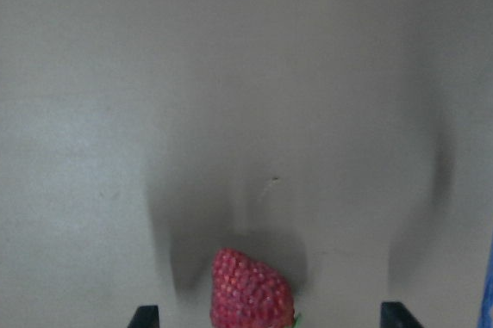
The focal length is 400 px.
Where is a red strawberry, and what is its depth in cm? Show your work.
Position in the image: (252, 300)
Opposite edges: (212, 301), (292, 304)
Apparent size = √((292 − 212)² + (304 − 301)²) = 80 px
Physical size ≈ 2.8 cm
Distance = focal length × physical size ÷ apparent size = 400 × 2.8 ÷ 80 = 14.0 cm
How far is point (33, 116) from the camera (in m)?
0.138
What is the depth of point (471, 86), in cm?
14.1
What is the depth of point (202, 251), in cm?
15.7
